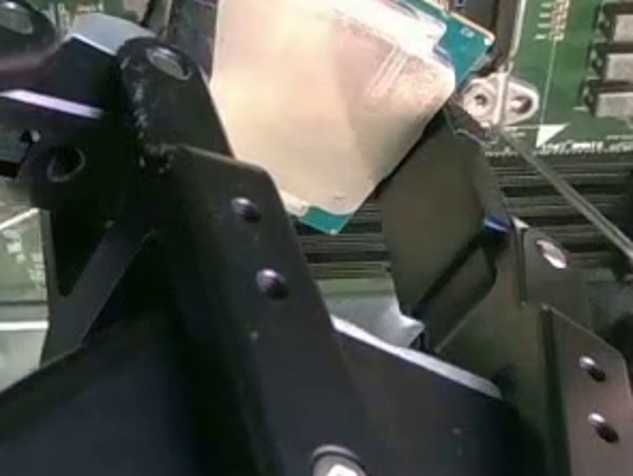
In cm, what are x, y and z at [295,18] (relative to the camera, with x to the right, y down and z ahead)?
(-0.3, -3.5, 13.2)

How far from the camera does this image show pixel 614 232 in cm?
23.1

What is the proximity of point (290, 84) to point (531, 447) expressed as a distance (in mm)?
75

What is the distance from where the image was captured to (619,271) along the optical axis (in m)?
0.25

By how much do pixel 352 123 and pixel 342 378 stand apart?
79 millimetres

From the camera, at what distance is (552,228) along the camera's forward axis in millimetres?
238

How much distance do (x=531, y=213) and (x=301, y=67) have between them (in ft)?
0.38

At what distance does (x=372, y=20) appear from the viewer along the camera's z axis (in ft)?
0.44

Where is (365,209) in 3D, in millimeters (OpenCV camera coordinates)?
(13, -8, 227)

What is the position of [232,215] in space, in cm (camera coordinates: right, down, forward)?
(-0.8, -0.2, 8.5)

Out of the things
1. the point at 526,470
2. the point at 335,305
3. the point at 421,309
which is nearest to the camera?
the point at 526,470

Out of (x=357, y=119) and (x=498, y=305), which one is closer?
(x=498, y=305)

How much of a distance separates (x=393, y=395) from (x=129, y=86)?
0.05 meters

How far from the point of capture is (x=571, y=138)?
0.730 ft

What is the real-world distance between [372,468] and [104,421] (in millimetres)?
21

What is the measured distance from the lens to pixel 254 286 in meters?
0.08

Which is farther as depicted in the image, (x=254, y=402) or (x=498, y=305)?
(x=498, y=305)

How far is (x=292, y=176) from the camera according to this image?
0.15 meters

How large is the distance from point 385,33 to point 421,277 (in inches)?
1.53

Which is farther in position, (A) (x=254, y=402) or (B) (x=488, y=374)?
(B) (x=488, y=374)

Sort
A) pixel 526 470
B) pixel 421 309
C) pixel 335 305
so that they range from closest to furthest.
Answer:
pixel 526 470, pixel 421 309, pixel 335 305

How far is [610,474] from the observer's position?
3.30 inches

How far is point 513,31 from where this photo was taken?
0.630ft
